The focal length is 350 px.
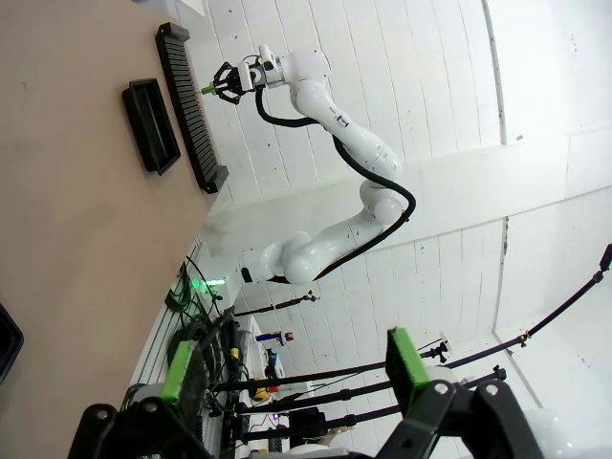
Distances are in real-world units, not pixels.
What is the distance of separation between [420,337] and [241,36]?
2.71 meters

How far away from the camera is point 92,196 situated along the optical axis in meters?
0.42

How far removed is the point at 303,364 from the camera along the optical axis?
9.640ft

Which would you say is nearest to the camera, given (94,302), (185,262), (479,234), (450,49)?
(94,302)

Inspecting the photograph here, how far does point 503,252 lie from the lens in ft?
8.04

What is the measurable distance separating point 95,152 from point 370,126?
71.22 inches

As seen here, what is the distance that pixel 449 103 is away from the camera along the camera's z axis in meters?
1.93

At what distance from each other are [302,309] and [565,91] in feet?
8.67

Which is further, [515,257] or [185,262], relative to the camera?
[515,257]

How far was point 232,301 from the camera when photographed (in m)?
1.17

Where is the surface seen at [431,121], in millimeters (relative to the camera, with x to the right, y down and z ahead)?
(804, -704, 1989)

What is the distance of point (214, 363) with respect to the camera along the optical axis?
988 mm

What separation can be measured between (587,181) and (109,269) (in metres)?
3.17

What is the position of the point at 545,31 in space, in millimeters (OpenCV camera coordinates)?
(1667, -1399, 1644)

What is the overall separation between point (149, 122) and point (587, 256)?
3.62 meters

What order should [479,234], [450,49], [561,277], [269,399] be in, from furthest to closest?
[561,277] → [479,234] → [450,49] → [269,399]

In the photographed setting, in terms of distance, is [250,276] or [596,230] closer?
[250,276]

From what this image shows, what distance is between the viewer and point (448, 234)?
2.36m

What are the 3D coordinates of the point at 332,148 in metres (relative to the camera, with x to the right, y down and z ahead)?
(0.174, -0.524, 2.072)

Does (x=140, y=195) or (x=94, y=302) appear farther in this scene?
(x=140, y=195)

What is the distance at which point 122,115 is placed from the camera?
0.53 metres

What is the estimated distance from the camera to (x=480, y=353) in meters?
0.97

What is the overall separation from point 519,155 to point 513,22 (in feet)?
3.10
